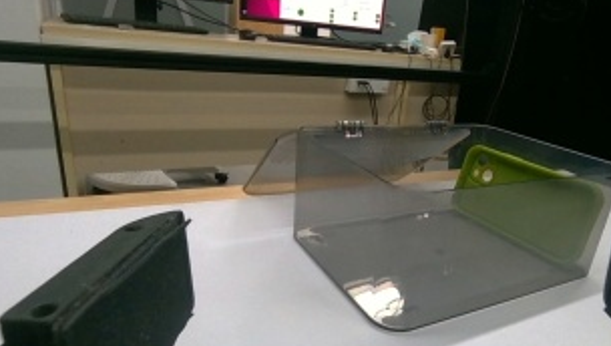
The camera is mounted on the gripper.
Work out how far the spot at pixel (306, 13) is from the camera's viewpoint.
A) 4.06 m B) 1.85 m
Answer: B
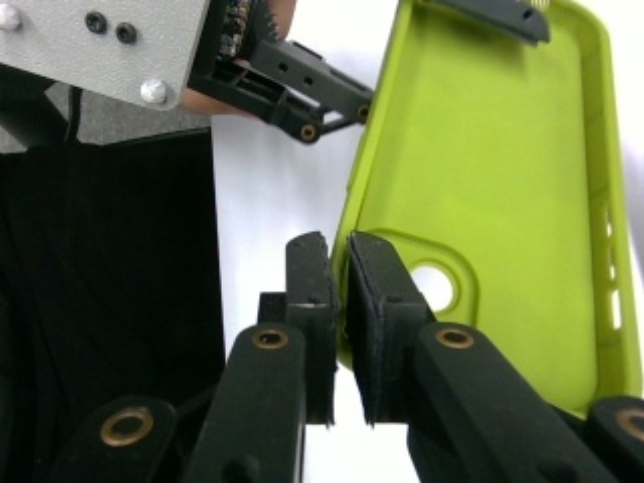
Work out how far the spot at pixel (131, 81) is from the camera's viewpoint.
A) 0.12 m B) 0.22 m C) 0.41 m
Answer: A
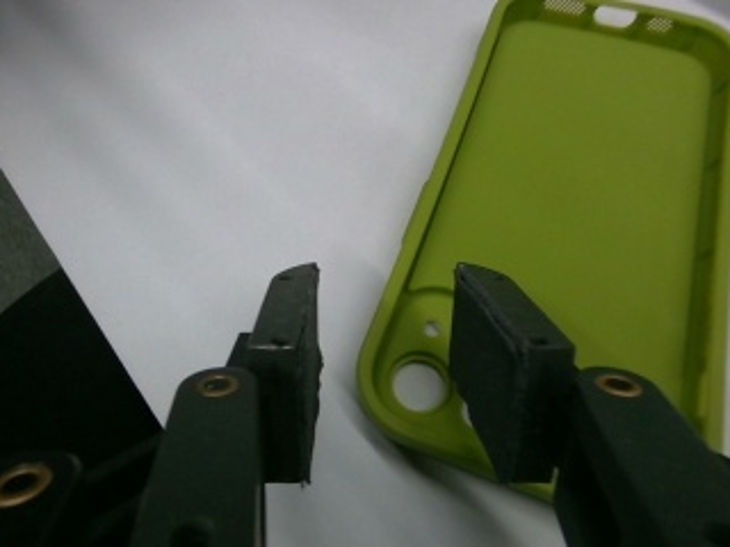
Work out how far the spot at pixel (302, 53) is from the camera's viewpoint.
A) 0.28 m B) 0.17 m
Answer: B
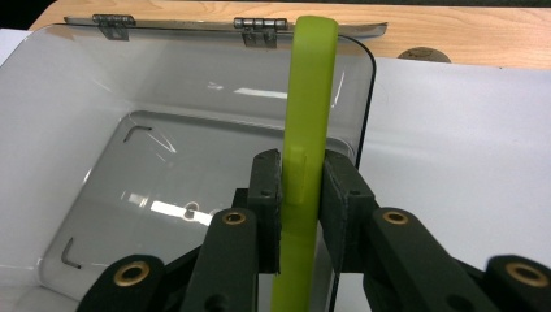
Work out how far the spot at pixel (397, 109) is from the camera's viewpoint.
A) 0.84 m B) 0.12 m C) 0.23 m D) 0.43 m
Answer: C
